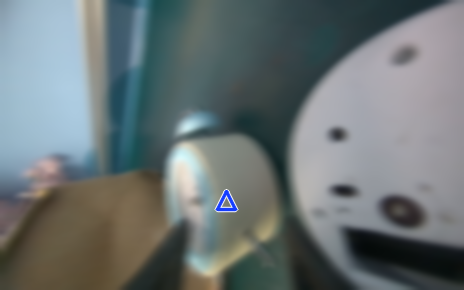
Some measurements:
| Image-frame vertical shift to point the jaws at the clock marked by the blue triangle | Up. |
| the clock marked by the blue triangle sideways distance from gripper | Left by 0.3cm. |
